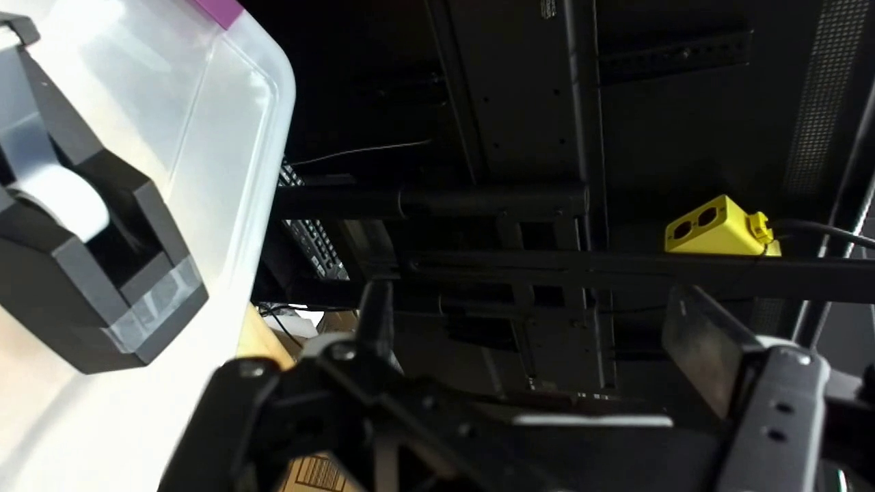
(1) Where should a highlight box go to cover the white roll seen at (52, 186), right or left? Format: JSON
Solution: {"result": "left"}
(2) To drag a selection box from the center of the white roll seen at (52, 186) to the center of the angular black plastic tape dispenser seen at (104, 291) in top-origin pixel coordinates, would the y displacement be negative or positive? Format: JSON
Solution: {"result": "positive"}
